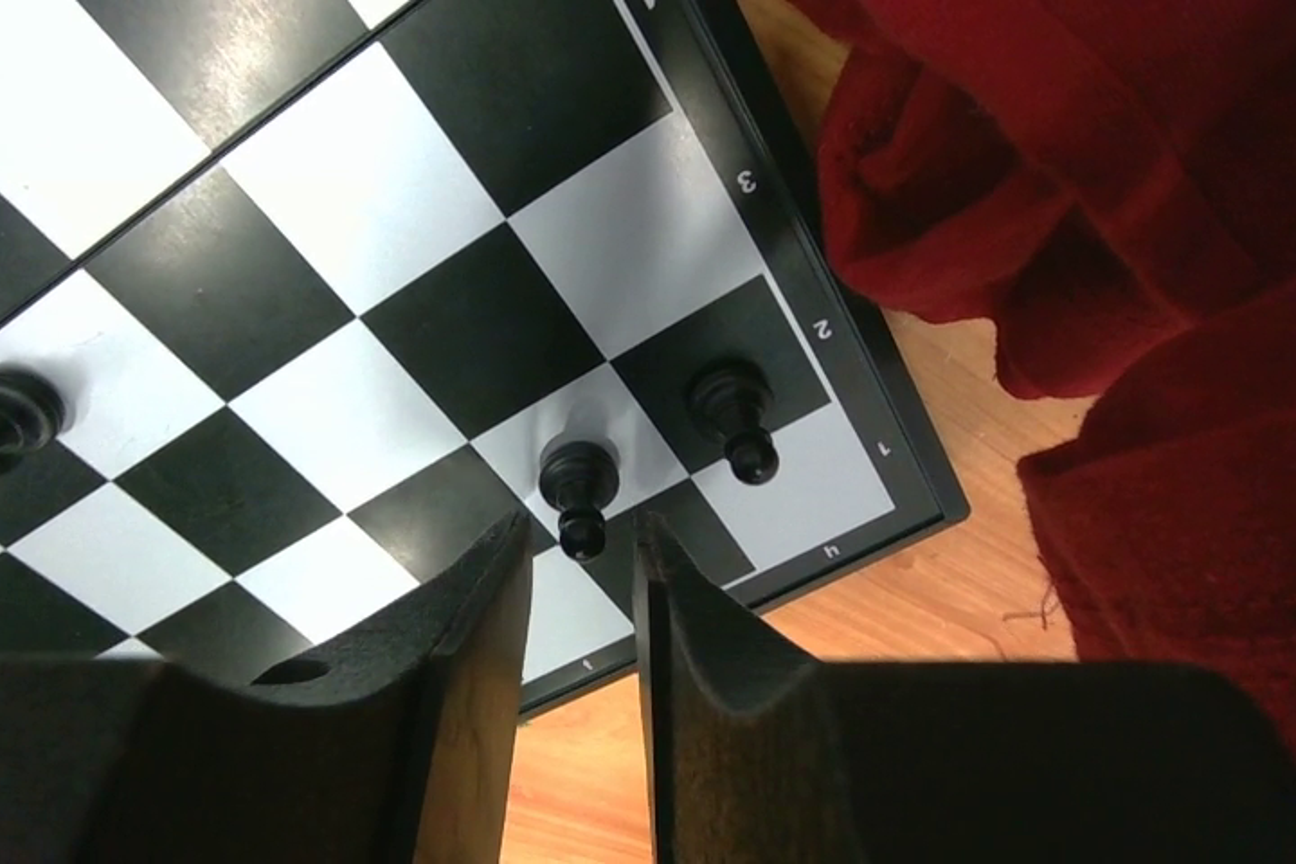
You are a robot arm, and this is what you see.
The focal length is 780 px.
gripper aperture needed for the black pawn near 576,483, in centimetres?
About 1.3 centimetres

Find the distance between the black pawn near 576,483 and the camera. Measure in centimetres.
About 14.7 centimetres

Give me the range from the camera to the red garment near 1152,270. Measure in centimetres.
About 9.1 centimetres

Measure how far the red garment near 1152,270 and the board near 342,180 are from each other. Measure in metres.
About 0.112 metres

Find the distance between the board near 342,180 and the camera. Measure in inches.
About 4.8 inches

